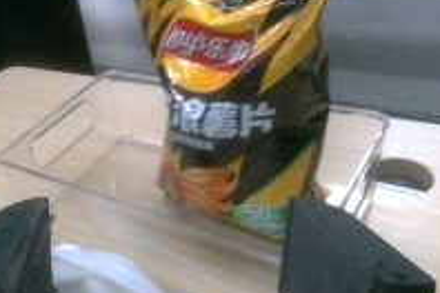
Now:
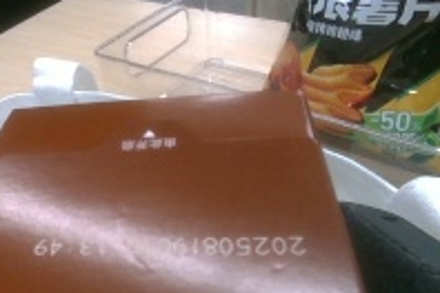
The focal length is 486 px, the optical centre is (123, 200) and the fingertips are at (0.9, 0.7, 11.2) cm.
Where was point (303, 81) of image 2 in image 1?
[179, 178]
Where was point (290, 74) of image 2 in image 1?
[170, 169]
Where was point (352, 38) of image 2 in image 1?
[205, 148]
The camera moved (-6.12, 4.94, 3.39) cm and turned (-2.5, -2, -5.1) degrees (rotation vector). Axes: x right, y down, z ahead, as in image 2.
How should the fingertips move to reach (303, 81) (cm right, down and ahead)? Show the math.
Same point in image 1: (179, 178)
Lens distortion: small
With the camera's turn undone = (179, 178) rotated by (2.5, 2, 5.1) degrees = (199, 162)
Parallax in x = 199 - 303 = -104 px
Pixels from centre = 199 - 123 = 76 px
Depth = (focal length × move right - pixels from centre × move ahead) / parallax = (486 × (-6.12) - 76 × 3.39) / (-104) = (-2974.32 - 257.64) / (-104) = -3231.96 / (-104) = 31.1 cm
Right of the camera = (x - centre x) × depth / focal length = (303 - 123) × 31.1 / 486 = 11.5 cm
Down from the camera = (y - centre y) × depth / focal length = (81 - 200) × 31.1 / 486 = -7.6 cm
From the fingertips = (right, down, depth) - fingertips = (11.5, -7.6, 31.1) - (0.9, 0.7, 11.2) = (10.6, -8.3, 19.9) cm
Between the fingers? no
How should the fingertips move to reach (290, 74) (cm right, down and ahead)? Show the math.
Same point in image 1: (170, 169)
Lens distortion: small
With the camera's turn undone = (170, 169) rotated by (2.5, 2, 5.1) degrees = (191, 153)
Parallax in x = 191 - 290 = -99 px
Pixels from centre = 191 - 123 = 68 px
Depth = (focal length × move right - pixels from centre × move ahead) / parallax = (486 × (-6.12) - 68 × 3.39) / (-99) = (-2974.32 - 230.52) / (-99) = -3204.84 / (-99) = 32.4 cm
Right of the camera = (x - centre x) × depth / focal length = (290 - 123) × 32.4 / 486 = 11.1 cm
Down from the camera = (y - centre y) × depth / focal length = (74 - 200) × 32.4 / 486 = -8.4 cm
From the fingertips = (right, down, depth) - fingertips = (11.1, -8.4, 32.4) - (0.9, 0.7, 11.2) = (10.2, -9.1, 21.2) cm
Between the fingers? no
